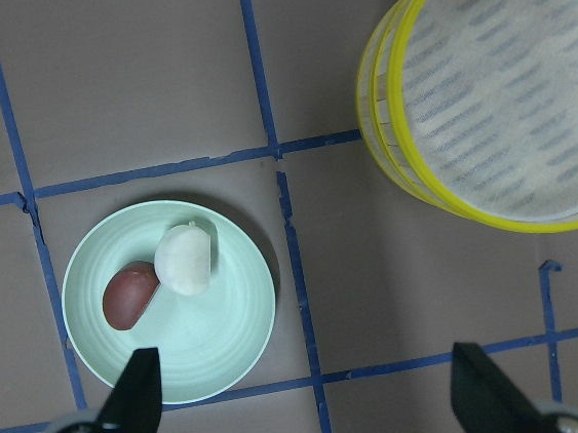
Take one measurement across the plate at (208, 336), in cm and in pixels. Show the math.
True span ≈ 20.0 cm
Edges: (67, 268), (270, 332)
Apparent span = √((270 − 67)² + (332 − 268)²) = 213 px
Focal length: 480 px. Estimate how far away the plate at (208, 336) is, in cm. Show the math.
Distance from the camera = focal length × true span ÷ apparent span = 480 × 20.0 ÷ 213 = 45.1 cm
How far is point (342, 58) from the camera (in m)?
0.447
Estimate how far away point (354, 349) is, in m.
0.483
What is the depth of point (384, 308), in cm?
47.7
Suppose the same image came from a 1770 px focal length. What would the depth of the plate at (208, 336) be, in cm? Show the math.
Distance from the camera = focal length × true span ÷ apparent span = 1770 × 20.0 ÷ 213 = 166.2 cm
